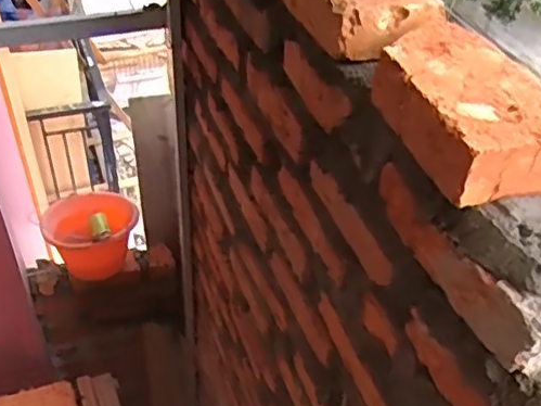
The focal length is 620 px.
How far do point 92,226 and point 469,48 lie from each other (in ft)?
5.124

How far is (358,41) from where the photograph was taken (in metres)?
0.565

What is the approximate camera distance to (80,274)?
1.849 m

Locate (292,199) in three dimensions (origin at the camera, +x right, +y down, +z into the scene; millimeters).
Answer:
(26, -4, 766)

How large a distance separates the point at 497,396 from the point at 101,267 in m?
1.537

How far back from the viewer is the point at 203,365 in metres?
1.767

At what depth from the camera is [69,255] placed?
1.781 meters

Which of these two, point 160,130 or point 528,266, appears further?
point 160,130

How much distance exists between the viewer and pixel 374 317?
0.621 metres

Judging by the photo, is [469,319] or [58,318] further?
[58,318]

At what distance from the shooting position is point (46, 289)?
1842mm

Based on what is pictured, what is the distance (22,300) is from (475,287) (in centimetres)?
170.8

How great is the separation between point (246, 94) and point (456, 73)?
1.385 feet

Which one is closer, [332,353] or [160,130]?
[332,353]

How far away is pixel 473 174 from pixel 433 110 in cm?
5.6

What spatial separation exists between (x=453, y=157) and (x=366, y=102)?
146 mm

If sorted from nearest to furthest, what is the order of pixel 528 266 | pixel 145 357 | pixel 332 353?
pixel 528 266, pixel 332 353, pixel 145 357

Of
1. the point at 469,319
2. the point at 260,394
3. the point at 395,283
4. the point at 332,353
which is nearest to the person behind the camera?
the point at 469,319

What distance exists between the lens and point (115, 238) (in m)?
1.773

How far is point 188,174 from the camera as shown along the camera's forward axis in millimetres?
1434

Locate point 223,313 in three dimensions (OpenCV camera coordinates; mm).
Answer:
(-102, 240, 1344)

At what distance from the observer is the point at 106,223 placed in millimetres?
1928

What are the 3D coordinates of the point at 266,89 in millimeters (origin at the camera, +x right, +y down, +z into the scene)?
(-6, -138, 782)
